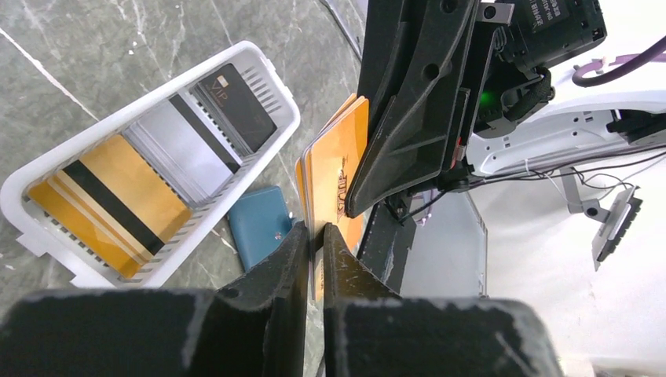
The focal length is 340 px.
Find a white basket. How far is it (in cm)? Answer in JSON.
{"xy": [45, 237], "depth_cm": 18.9}
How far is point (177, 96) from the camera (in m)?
0.30
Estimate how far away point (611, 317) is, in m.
1.58
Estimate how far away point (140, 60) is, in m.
0.30
